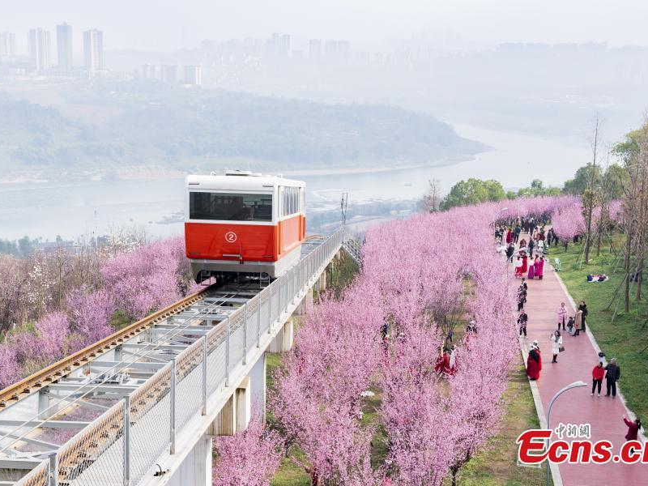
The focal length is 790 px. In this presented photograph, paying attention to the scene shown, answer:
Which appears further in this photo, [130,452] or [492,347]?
[492,347]

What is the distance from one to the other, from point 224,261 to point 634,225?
99.4 ft

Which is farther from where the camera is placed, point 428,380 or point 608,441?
point 428,380

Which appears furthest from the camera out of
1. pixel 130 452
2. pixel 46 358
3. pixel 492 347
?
pixel 46 358

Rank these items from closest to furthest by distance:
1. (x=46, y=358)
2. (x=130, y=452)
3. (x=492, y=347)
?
(x=130, y=452) → (x=492, y=347) → (x=46, y=358)

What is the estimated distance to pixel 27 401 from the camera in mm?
12339

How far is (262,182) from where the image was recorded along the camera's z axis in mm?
22513

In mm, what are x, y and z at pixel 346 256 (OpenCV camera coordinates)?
(1515, 911, 53833)

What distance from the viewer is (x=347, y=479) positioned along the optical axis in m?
20.5

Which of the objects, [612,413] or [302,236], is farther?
[302,236]

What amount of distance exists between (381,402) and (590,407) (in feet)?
24.5

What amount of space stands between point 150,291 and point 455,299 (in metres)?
19.6

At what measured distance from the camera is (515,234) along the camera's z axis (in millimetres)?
63553

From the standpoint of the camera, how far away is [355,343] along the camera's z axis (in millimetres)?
28249

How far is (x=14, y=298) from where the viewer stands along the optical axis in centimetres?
5090

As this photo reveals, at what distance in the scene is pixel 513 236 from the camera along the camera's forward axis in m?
63.5

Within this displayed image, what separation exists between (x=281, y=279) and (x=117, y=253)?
2071 inches

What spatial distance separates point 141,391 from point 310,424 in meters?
13.6

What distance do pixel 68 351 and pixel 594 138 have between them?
4095 centimetres

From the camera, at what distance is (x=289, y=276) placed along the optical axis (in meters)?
22.2

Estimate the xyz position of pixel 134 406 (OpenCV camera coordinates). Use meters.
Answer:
(-2.39, 2.06, 9.95)

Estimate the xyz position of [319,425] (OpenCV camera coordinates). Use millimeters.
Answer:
(-130, 5265, 22766)

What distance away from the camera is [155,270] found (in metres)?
54.6
